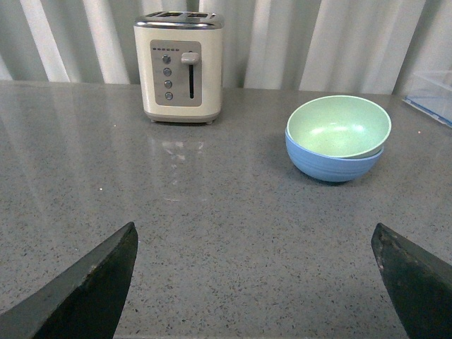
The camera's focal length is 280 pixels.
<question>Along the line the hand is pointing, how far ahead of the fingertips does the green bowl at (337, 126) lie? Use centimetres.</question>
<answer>~34.1 centimetres</answer>
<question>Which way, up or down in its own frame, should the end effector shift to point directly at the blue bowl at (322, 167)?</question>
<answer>Down</answer>
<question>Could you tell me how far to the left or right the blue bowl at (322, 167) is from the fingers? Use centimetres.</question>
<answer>11.5 centimetres right</answer>
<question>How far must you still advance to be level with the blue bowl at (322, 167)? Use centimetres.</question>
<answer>~23.8 centimetres</answer>
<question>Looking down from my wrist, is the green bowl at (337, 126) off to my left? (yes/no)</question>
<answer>No</answer>
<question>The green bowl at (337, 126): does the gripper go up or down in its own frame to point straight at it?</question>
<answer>Down</answer>
